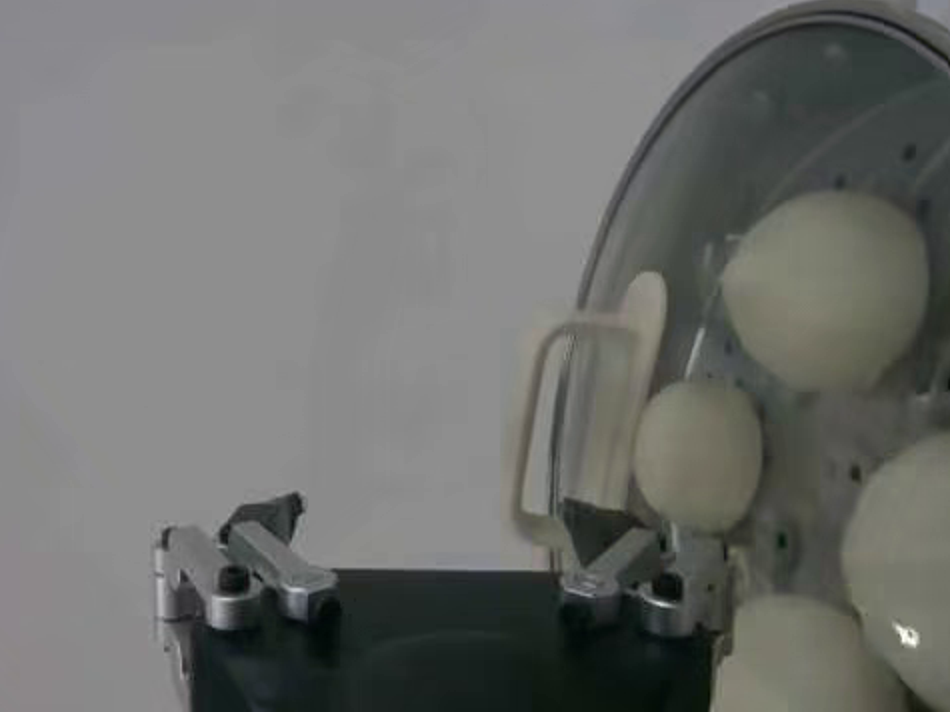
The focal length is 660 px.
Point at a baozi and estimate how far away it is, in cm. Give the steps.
Position in the image: (825, 289)
Endpoints: (761, 223), (902, 352)
Apparent size = √((902 − 761)² + (352 − 223)²) = 191 px
Physical size ≈ 6.5 cm
Depth = focal length × physical size / apparent size = 660 × 6.5 / 191 = 22.5 cm
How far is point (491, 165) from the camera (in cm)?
50.9
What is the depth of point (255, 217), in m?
0.503
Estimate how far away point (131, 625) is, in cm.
51.8
